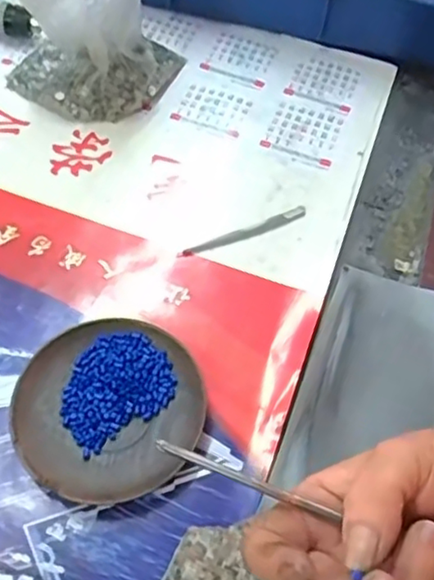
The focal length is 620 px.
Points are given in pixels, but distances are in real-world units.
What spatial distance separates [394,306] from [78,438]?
0.232 metres

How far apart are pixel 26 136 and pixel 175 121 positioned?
0.125 meters

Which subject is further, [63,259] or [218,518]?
[63,259]

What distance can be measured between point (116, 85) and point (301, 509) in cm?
39.2

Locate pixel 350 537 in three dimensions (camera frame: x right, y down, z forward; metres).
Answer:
(0.051, 0.094, 0.237)

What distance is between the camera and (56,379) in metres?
0.398

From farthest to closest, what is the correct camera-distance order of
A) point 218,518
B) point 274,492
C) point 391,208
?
point 391,208
point 218,518
point 274,492

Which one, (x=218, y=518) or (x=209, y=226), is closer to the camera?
(x=218, y=518)

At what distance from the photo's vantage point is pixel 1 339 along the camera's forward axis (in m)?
0.421

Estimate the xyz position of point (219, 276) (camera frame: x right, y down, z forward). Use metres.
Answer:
(0.002, -0.010, 0.457)

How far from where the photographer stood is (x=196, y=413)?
39.0cm

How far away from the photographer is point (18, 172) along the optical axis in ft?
1.629

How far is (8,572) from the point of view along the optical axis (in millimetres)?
346

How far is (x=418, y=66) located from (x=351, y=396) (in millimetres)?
353

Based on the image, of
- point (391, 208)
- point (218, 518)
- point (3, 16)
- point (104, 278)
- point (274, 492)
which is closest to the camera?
point (274, 492)

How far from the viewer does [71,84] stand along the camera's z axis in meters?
0.523

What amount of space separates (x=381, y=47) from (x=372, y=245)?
223 millimetres

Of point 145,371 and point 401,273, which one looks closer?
point 145,371

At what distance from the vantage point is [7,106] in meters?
0.532

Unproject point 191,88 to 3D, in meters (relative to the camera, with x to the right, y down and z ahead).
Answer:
(-0.023, -0.181, 0.562)

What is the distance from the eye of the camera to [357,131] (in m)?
0.540

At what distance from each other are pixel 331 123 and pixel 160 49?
0.168 m

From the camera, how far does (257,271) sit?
0.462m
